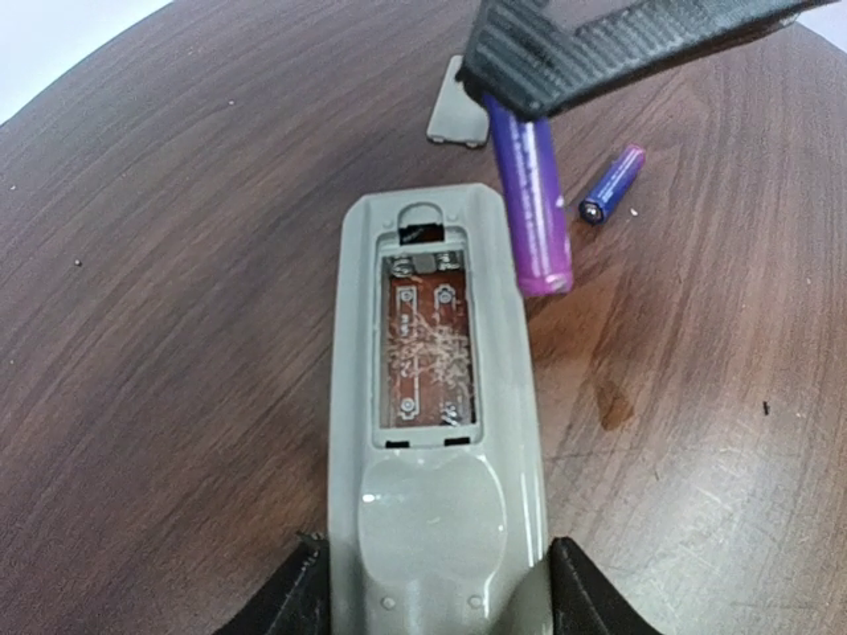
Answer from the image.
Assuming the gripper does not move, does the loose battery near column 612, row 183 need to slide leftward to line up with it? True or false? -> True.
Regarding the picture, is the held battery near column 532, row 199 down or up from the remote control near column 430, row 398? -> Up.
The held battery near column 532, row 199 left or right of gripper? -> Right.
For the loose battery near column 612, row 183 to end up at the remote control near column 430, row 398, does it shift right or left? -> Left.
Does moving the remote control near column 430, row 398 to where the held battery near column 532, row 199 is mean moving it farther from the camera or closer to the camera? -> Closer.
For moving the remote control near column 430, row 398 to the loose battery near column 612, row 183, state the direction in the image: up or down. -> Up.
